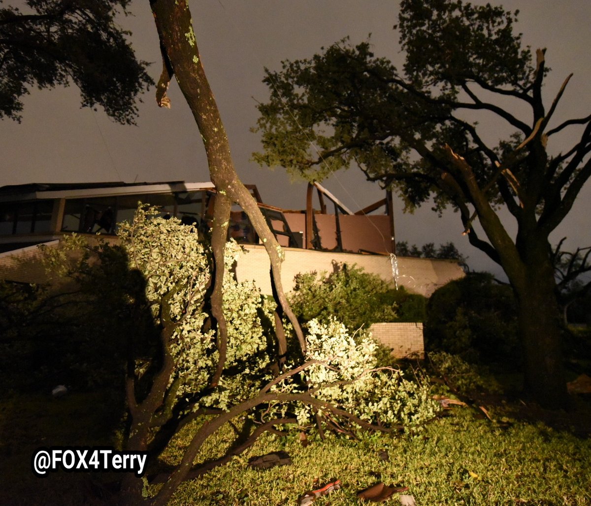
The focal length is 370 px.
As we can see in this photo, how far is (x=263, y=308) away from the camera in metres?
7.34

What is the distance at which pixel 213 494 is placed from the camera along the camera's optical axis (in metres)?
4.16

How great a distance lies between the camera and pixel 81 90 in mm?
12328

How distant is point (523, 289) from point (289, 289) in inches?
280

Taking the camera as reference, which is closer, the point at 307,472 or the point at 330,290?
the point at 307,472

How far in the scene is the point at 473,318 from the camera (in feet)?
40.9

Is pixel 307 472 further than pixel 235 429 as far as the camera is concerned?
No

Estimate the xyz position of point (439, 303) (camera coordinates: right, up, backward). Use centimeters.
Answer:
(532, -187, -1364)

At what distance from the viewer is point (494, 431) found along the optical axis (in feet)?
20.1

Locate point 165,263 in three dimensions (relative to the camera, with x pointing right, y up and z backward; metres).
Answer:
(-2.15, -0.17, -6.09)

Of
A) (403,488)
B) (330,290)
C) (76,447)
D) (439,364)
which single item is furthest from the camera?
(330,290)

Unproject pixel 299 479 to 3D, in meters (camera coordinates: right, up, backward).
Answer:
(0.05, -2.74, -4.46)

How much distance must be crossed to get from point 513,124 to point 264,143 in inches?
263

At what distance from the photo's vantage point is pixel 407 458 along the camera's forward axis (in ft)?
16.4

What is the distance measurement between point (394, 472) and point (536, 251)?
20.2 feet

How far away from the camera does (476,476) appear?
4.52 metres

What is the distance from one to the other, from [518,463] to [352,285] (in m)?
7.82

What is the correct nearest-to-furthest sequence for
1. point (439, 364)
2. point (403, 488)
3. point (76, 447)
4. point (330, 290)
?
point (403, 488) → point (76, 447) → point (439, 364) → point (330, 290)

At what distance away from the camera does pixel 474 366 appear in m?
9.29

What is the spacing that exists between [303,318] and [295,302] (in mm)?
1058

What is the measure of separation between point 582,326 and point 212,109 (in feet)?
85.1

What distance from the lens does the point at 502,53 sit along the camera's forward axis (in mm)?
9930

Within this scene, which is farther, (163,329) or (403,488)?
(163,329)
